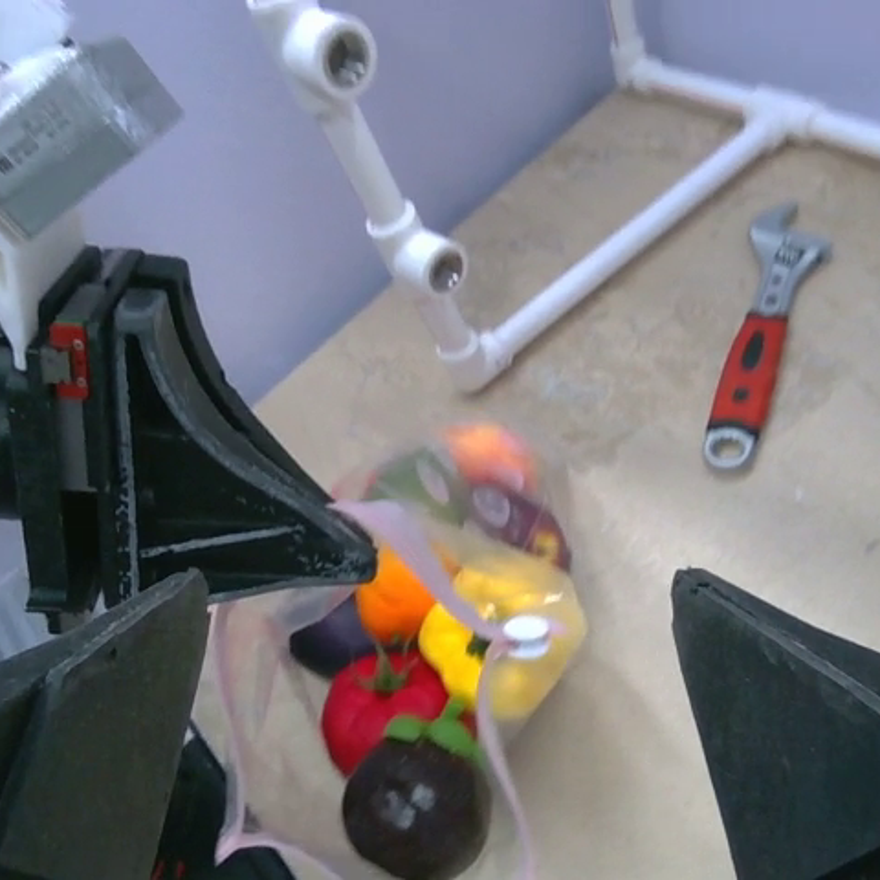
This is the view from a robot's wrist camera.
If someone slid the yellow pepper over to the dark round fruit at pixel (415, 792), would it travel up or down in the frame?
down
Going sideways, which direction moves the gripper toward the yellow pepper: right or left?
right
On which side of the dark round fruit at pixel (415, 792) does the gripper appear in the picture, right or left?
right
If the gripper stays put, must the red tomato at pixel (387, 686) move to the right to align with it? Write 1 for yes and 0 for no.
1
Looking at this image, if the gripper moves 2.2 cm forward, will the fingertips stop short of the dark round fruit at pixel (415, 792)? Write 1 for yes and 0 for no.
1
